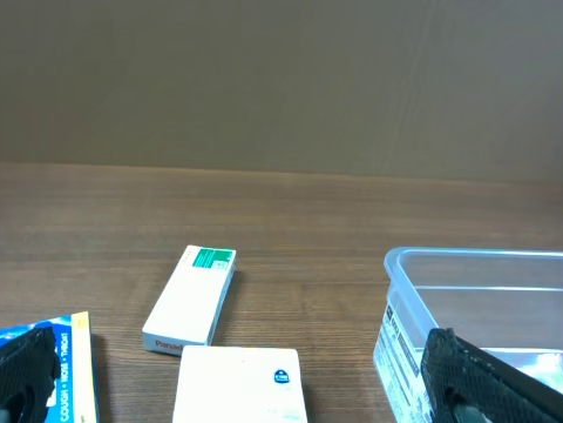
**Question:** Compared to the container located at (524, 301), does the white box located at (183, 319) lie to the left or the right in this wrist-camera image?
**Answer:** left

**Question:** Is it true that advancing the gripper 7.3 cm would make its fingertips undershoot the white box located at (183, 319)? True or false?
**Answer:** True.

